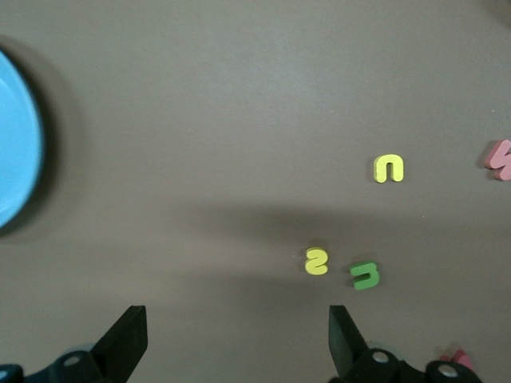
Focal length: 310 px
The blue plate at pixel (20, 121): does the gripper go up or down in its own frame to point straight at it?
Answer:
Up
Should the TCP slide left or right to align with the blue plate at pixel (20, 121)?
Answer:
Left
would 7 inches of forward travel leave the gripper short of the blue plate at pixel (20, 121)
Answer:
No
